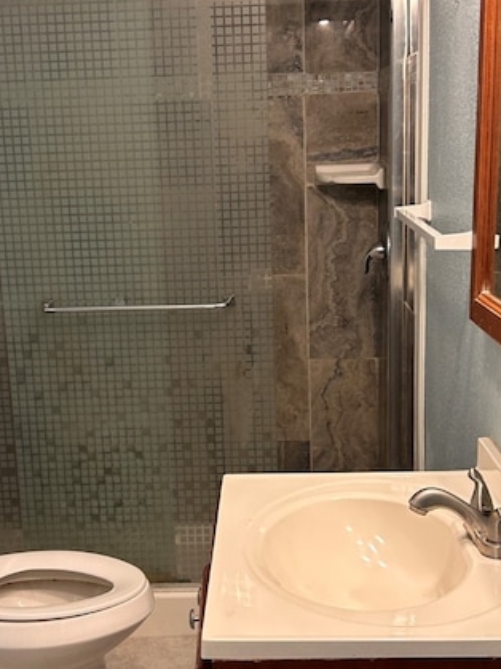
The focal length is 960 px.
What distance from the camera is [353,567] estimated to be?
5.37 feet

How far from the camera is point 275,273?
2844 mm

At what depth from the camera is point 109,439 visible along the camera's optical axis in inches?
113

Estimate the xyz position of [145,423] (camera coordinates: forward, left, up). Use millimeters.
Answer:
(2874, 314, -269)

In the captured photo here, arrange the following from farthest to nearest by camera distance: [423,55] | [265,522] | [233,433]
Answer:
1. [233,433]
2. [423,55]
3. [265,522]

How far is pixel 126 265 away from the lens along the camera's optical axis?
9.12ft

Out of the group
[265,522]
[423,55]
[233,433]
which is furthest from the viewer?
[233,433]

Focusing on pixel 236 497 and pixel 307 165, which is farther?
pixel 307 165

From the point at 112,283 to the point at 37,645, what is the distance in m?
1.07

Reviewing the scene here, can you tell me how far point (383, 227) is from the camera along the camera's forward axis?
285 cm

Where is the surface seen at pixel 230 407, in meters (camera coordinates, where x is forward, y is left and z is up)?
(2.89, 0.06, -0.22)

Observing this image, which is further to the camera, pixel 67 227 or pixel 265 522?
pixel 67 227

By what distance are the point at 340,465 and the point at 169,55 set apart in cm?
133

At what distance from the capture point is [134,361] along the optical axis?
9.32ft

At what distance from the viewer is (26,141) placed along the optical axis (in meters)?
2.71

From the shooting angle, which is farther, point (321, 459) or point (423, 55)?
point (321, 459)

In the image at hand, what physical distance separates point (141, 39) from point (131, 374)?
0.95 meters

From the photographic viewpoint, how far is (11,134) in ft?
8.86

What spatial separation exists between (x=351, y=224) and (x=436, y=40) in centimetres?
73

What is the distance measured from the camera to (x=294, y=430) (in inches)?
117

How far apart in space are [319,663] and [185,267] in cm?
174

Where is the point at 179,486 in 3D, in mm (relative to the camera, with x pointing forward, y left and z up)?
(2922, 217, -464)

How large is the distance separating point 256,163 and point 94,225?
1.63 feet
